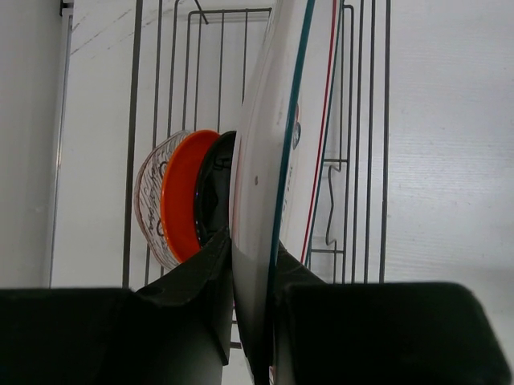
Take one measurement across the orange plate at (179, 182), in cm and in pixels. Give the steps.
Real span ≈ 12.0 cm
Edge pixels: (174, 255), (195, 132)
Span in pixels = √((195 - 174)² + (255 - 132)²) = 125 px
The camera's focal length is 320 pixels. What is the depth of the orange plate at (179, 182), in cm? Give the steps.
Depth = focal length · real span / span in pixels = 320 · 12.0 / 125 = 30.7 cm
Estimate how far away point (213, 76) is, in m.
0.42
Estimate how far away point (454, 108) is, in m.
0.38
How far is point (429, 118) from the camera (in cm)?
38.6
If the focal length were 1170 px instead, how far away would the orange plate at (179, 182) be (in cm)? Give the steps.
Depth = focal length · real span / span in pixels = 1170 · 12.0 / 125 = 112.3 cm
